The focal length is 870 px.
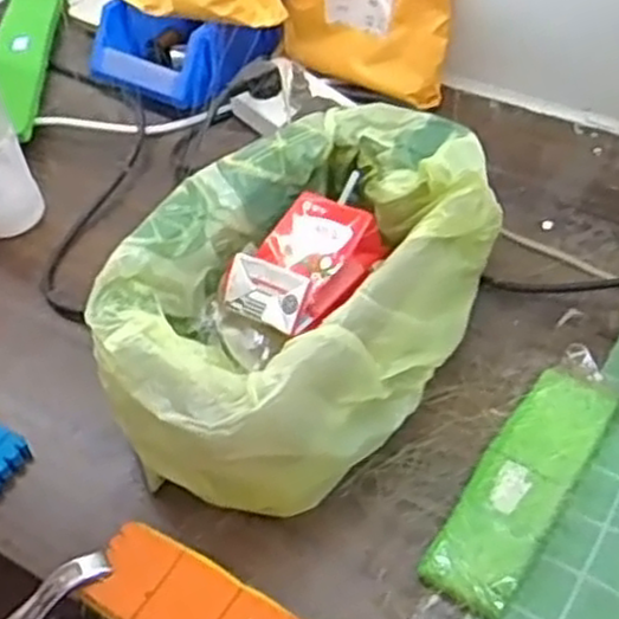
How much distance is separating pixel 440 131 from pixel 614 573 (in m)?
0.32

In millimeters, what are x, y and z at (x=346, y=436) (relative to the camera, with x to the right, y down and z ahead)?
(23, 79, 537)

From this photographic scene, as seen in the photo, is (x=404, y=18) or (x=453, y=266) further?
(x=404, y=18)

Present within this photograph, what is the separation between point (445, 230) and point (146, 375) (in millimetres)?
218

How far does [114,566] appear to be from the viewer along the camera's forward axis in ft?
1.71

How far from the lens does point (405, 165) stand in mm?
612

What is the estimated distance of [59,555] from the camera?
56.2 centimetres

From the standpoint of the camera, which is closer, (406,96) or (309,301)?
(309,301)

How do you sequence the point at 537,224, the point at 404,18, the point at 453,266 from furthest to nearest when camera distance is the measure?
the point at 404,18
the point at 537,224
the point at 453,266

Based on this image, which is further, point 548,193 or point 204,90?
point 204,90

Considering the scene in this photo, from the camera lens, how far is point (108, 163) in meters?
0.81

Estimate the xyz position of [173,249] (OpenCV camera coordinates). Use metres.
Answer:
(-0.089, -0.039, 0.574)

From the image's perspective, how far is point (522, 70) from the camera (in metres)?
0.79

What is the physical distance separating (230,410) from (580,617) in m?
0.24

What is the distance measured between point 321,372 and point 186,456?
10.5 cm

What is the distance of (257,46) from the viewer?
0.90 metres

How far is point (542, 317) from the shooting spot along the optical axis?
25.57 inches

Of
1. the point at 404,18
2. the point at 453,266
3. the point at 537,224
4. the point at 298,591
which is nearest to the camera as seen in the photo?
the point at 298,591

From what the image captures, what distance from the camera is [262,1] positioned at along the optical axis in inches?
31.83

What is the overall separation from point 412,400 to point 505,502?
88 mm

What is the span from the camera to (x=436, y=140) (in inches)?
24.86

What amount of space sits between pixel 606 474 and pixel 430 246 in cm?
18.7

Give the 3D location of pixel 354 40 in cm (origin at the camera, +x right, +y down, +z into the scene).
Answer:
(4.3, -25.5, 83.6)
